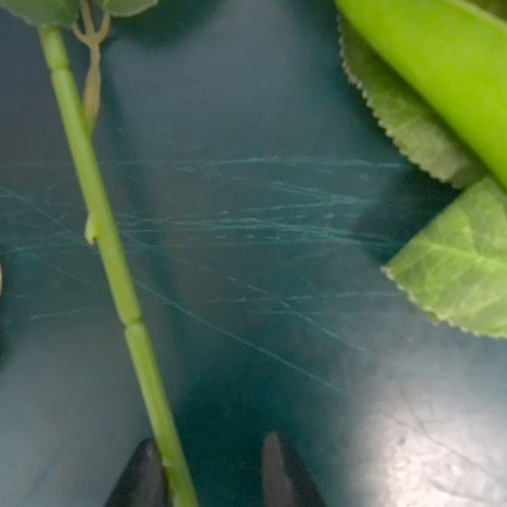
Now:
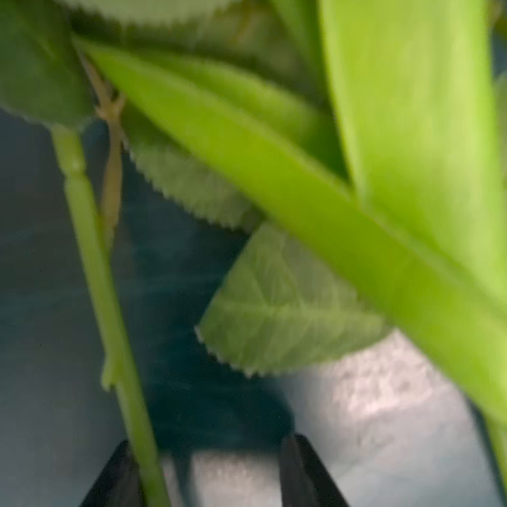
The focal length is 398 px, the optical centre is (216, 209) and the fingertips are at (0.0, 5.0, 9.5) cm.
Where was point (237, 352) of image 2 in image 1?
[432, 294]
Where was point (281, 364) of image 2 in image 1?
[474, 320]
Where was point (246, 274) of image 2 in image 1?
[460, 219]
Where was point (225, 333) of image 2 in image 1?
[424, 273]
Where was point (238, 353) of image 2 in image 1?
[434, 295]
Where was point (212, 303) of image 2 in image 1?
[411, 243]
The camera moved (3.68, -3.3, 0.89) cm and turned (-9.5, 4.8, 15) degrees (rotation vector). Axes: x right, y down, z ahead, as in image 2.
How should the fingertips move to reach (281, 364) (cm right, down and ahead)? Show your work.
Match in image 1: (474, 320)
Lens distortion: small
Without the rotation = (474, 320) rotated by (9.5, -4.8, -15) degrees = (435, 188)
Disparity in y = 188 - 364 = -176 px
Pixels from centre = 188 - 209 = -21 px
Depth = (focal length · move down - pixels from centre · move ahead) / disparity = (398 · (-3.3) - (-21) · 0.89) / (-176) = (-1313.4 - (-18.69)) / (-176) = -1294.71 / (-176) = 7.4 cm
Right of the camera ≈ 1.2 cm
Down from the camera ≈ 2.7 cm
From the fingertips = (right, down, depth) - fingertips = (1.2, 2.7, 7.4) - (0.0, 5.0, 9.5) = (1.2, -2.3, -2.1) cm
Would closing now pinch that exact spot? no
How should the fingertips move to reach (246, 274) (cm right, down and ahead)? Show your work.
Match in image 1: (460, 219)
Lens distortion: small
Without the rotation = (460, 219) rotated by (9.5, -4.8, -15) degrees = (407, 96)
Disparity in y = 96 - 274 = -178 px
Pixels from centre = 96 - 209 = -113 px
Depth = (focal length · move down - pixels from centre · move ahead) / disparity = (398 · (-3.3) - (-113) · 0.89) / (-178) = (-1313.4 - (-100.57)) / (-178) = -1212.83 / (-178) = 6.8 cm
Right of the camera = (x - centre x) · depth / focal length = (246 - 216) · 6.8 / 398 = 0.5 cm
Down from the camera = (y - centre y) · depth / focal length = (274 - 209) · 6.8 / 398 = 1.1 cm
From the fingertips = (right, down, depth) - fingertips = (0.5, 1.1, 6.8) - (0.0, 5.0, 9.5) = (0.5, -3.9, -2.7) cm
Would closing now pinch that exact spot? no
